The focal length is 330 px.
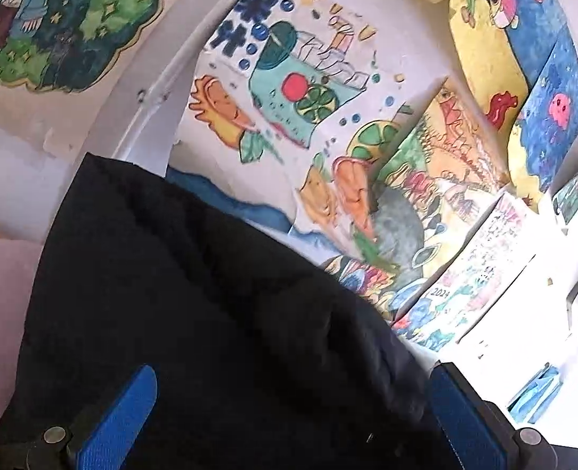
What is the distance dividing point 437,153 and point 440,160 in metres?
0.01

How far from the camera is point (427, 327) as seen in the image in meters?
0.69

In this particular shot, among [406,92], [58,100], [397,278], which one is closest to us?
[58,100]

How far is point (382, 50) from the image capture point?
0.36 m

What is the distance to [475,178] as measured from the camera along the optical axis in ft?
1.70

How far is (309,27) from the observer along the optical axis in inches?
12.78

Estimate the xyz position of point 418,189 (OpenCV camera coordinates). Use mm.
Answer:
(206, -76, 493)

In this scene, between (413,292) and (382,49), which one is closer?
(382,49)

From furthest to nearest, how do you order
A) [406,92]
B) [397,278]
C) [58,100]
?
[397,278] > [406,92] > [58,100]

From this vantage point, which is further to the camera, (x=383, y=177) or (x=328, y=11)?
(x=383, y=177)

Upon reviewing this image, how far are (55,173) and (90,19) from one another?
0.619ft

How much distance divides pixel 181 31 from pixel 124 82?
91mm

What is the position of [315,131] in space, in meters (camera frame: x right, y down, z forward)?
(0.033, -0.131, 0.402)

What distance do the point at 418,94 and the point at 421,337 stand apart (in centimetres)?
55.0

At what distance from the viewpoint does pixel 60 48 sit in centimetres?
26.2

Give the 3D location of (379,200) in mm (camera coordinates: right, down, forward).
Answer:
(136, -54, 481)

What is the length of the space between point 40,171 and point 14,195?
4.7cm

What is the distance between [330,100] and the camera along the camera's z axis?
15.09 inches

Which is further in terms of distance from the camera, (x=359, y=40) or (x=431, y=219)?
(x=431, y=219)

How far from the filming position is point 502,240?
2.078 feet

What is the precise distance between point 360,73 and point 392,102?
0.06 meters

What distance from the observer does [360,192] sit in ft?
1.53

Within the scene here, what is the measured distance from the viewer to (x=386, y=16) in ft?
1.09
